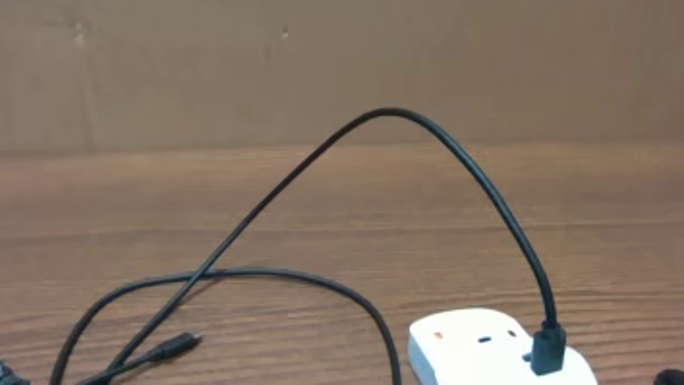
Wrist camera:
Which of these is closer to the viewer: the spot at (113,296) or the spot at (339,231)? The spot at (113,296)
Quick one: depth of the spot at (528,157) in cm? Roughly is fine. About 62 cm
Could you check if the spot at (464,103) is closer to the camera than 30 cm? No
